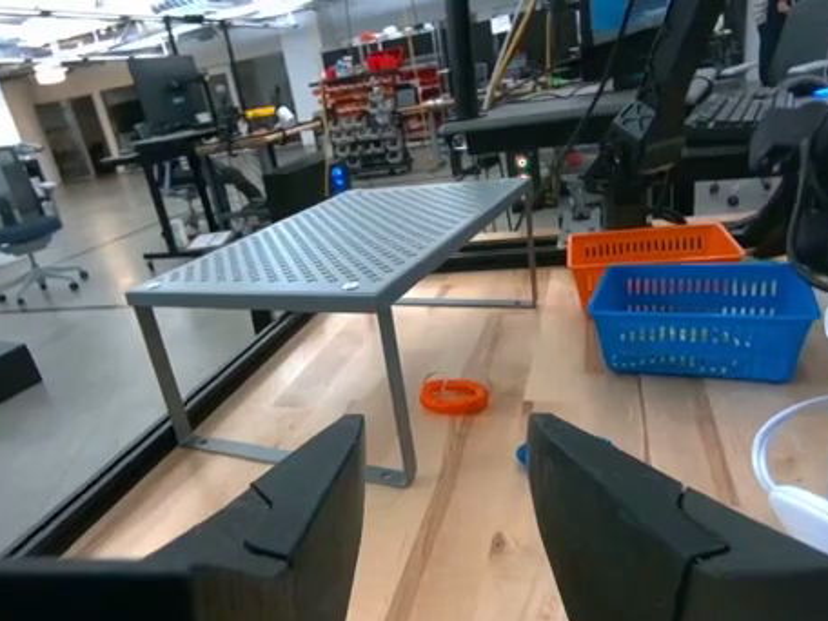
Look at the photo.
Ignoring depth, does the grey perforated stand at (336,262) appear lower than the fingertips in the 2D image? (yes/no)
No
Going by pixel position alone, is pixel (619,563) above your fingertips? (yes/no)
No
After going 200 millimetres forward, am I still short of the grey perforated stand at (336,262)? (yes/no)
Yes
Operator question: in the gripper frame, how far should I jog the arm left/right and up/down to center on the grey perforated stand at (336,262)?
Left: 0.052 metres / down: 0.039 metres
